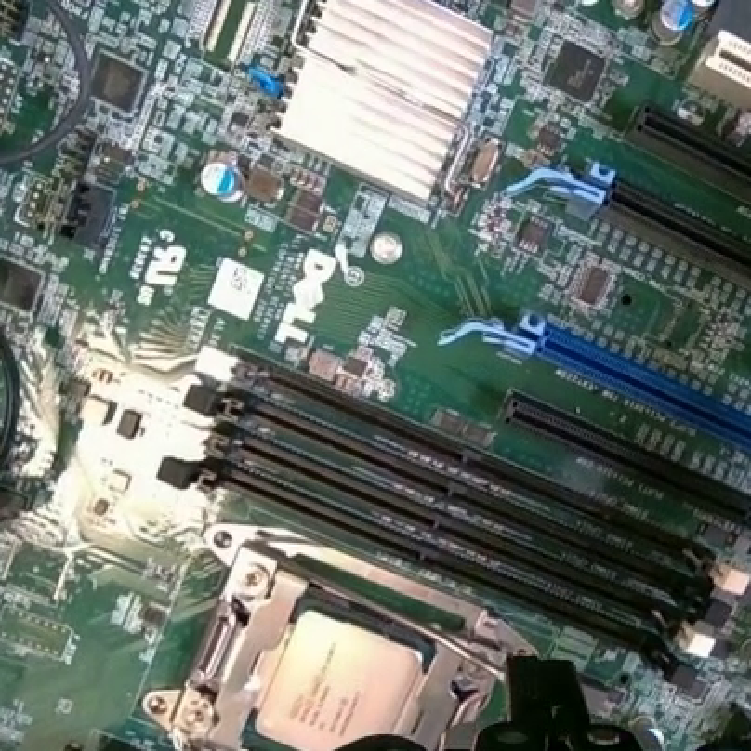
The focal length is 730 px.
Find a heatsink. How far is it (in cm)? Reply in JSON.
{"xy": [374, 93], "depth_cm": 17.8}
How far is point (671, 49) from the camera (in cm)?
18.8
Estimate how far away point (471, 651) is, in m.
0.212
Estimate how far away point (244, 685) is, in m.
0.209
